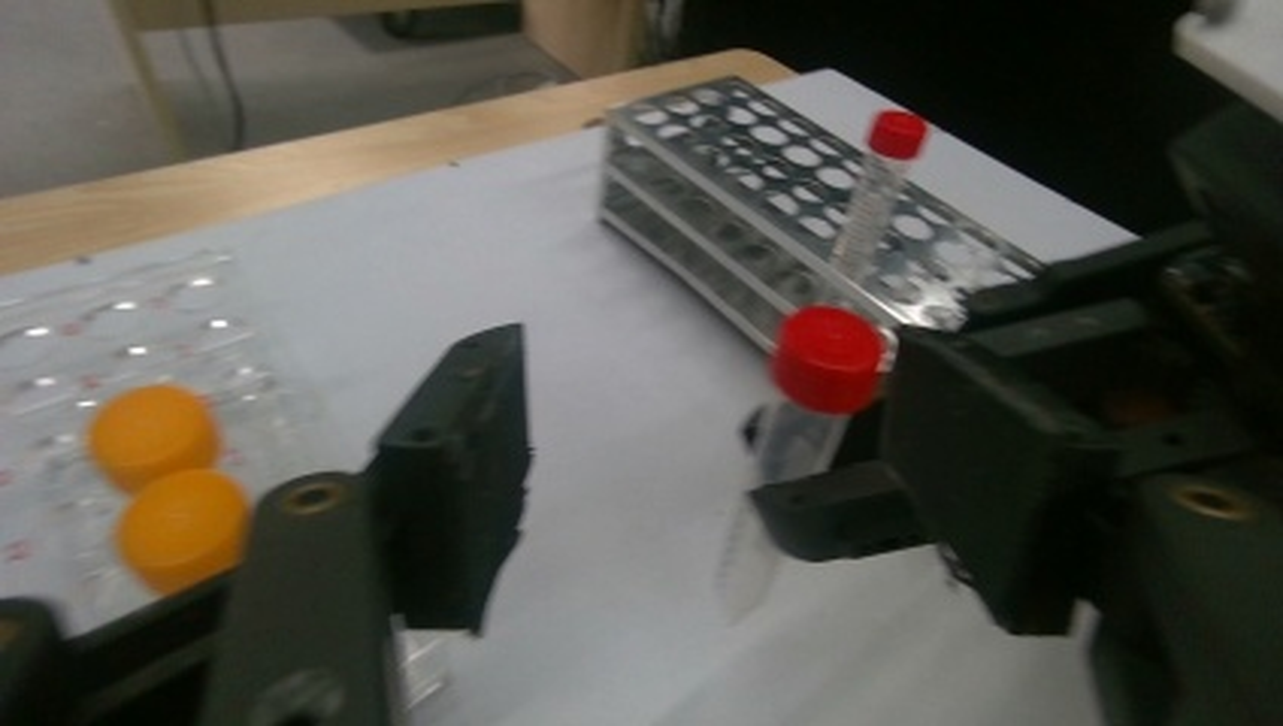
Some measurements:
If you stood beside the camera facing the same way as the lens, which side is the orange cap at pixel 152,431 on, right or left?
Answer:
left
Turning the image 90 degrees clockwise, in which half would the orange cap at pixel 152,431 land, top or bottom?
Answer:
top
